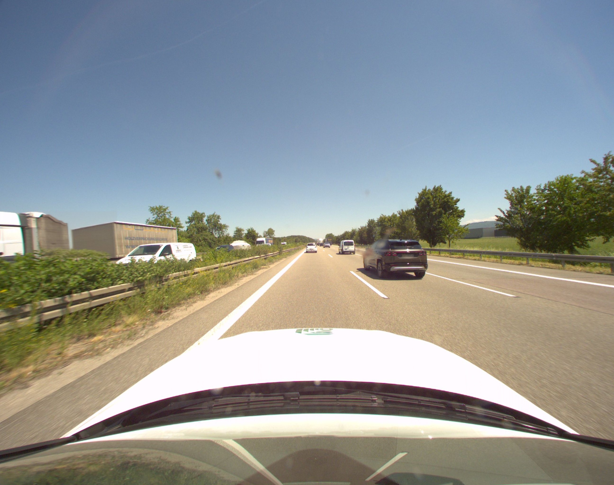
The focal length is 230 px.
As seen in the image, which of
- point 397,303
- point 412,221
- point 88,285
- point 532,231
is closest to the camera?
point 88,285

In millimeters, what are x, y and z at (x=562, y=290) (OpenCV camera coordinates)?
(7485, 1455, 6862)

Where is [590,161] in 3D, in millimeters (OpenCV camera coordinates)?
(17574, -4928, 14477)

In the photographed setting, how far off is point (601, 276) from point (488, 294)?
24.1ft

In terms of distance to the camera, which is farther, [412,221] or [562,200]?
[412,221]

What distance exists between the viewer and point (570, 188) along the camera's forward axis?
52.9 ft

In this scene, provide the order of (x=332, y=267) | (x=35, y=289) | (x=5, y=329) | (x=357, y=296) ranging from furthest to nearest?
(x=332, y=267)
(x=357, y=296)
(x=35, y=289)
(x=5, y=329)

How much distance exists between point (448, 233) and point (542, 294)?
29.3 metres

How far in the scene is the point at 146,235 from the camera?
2194 centimetres

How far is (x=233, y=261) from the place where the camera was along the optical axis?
11.0 metres

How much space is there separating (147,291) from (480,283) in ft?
33.5

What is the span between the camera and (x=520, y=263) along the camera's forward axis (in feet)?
48.1

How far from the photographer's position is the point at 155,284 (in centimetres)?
537

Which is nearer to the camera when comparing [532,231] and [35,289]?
[35,289]

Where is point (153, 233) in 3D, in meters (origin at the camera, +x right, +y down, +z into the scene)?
(-15.79, -0.71, 23.00)

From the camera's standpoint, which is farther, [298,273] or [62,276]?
[298,273]

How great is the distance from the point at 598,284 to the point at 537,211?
15008mm

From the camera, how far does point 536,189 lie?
17.8m

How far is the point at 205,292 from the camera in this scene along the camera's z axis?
7.21m

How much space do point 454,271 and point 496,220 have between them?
48.2 feet

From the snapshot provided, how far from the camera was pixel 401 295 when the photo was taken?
6501 millimetres

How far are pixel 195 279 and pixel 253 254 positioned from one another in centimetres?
791

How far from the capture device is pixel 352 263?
16773 mm
